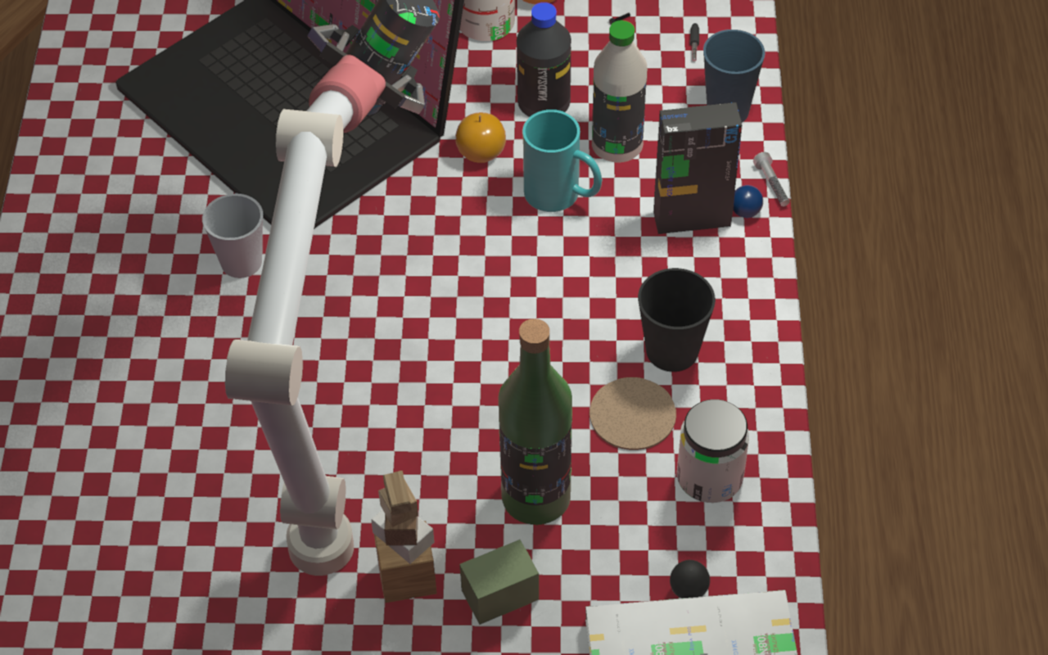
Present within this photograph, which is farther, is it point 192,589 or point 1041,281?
point 1041,281

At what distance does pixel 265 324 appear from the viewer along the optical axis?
1839mm

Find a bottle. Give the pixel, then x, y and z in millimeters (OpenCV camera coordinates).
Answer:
[619, 97], at (114, -275, 2435)

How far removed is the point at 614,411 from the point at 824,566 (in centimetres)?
70.8

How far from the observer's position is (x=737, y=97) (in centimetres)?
251.3

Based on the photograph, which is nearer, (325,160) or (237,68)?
(325,160)

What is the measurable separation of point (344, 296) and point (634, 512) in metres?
0.45

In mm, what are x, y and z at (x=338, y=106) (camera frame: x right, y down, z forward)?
(-191, -228, 2108)

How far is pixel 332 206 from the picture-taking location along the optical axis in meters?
2.48

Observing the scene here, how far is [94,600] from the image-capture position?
2.17 metres

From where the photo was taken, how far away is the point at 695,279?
90.57 inches

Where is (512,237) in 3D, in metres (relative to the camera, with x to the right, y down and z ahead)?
(-0.013, -0.109, 2.459)

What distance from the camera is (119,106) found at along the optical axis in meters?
2.59

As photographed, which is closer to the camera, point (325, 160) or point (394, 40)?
point (325, 160)

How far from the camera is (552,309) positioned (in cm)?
239.2

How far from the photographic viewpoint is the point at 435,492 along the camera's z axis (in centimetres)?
224.3

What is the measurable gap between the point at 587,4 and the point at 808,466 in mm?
761

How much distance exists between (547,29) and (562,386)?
0.58 meters

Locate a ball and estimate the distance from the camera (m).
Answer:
[747, 201], 2.443 m
